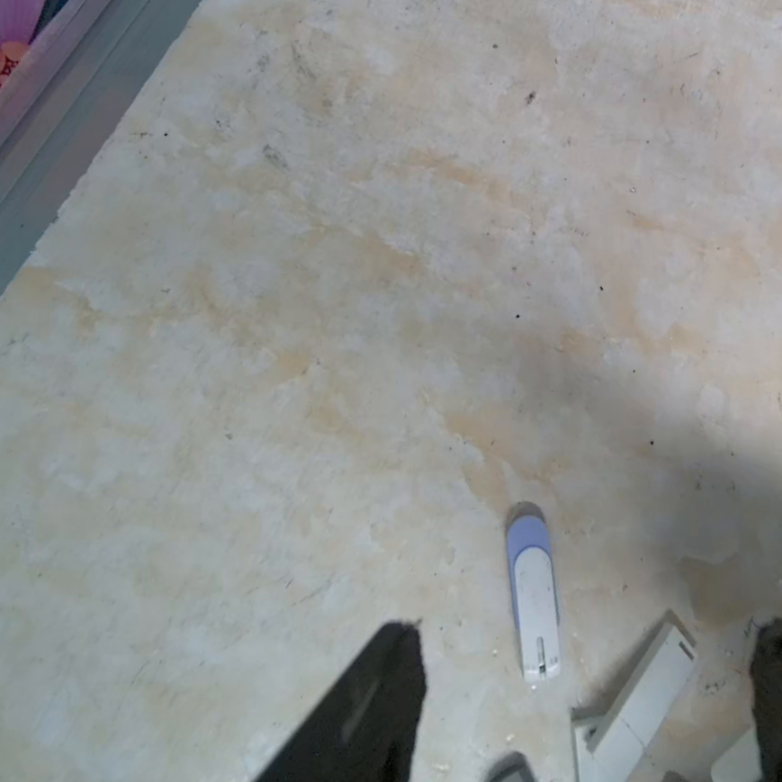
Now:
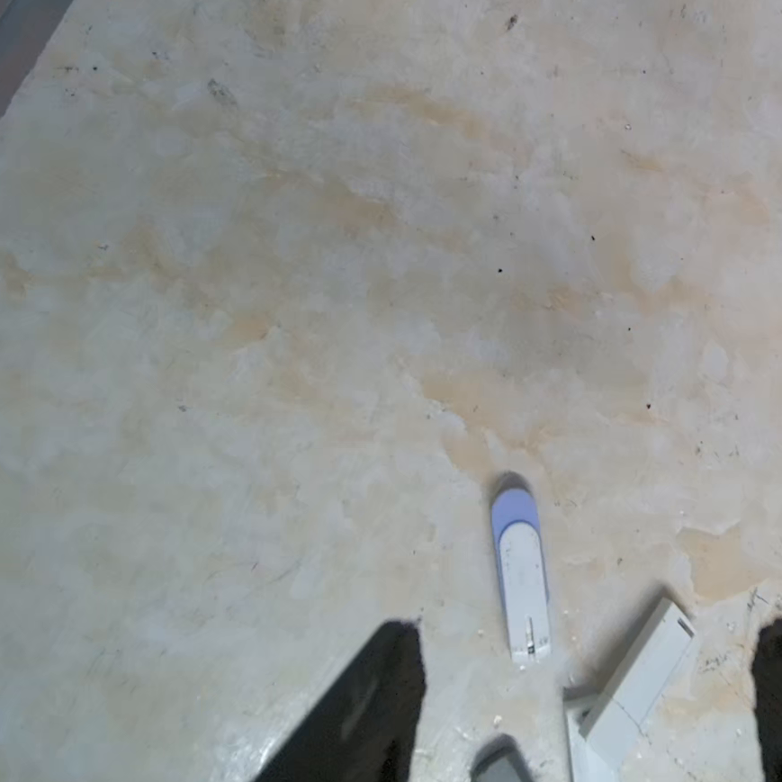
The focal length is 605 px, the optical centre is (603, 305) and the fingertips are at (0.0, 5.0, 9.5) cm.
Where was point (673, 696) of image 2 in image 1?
[674, 719]
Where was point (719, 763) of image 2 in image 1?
out of view
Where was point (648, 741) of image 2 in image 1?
[651, 761]
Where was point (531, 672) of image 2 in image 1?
[542, 692]
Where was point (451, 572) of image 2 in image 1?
[468, 594]
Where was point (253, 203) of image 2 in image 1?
[299, 253]
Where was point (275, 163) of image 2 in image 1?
[319, 218]
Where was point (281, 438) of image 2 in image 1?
[316, 465]
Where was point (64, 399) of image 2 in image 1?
[124, 425]
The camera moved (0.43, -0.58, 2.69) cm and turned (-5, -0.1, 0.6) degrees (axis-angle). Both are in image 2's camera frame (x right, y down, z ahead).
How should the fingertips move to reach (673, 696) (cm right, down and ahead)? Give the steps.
In image 1: (674, 719)
Lens distortion: small
Corrected for the turn = (674, 719) rotated by (5, 0.1, -0.6) degrees = (675, 645)
Shift in y = 645 - 696 = -51 px
Pixels from centre = 645 - 305 = 340 px
Depth = (focal length · move down - pixels from centre · move ahead) / shift = (605 · (-0.58) - 340 · 2.69) / (-51) = (-350.9 - 914.6) / (-51) = -1265.5 / (-51) = 24.8 cm
Right of the camera ≈ 2.9 cm
Down from the camera ≈ 15.0 cm
From the fingertips = (right, down, depth) - fingertips = (2.9, 15.0, 24.8) - (0.0, 5.0, 9.5) = (2.9, 10.0, 15.3) cm
Between the fingers? no
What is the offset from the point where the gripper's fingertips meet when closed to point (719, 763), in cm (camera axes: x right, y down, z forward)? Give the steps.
In image 1: out of view, so can't triangulate
Depth by eye ≈ 24.0 cm
Right of the camera ≈ 4.6 cm
Down from the camera ≈ 17.0 cm
From the fingertips = (right, down, depth) - fingertips = (4.6, 17.0, 24.0) - (0.0, 5.0, 9.5) = (4.6, 12.0, 14.5) cm
Between the fingers? no
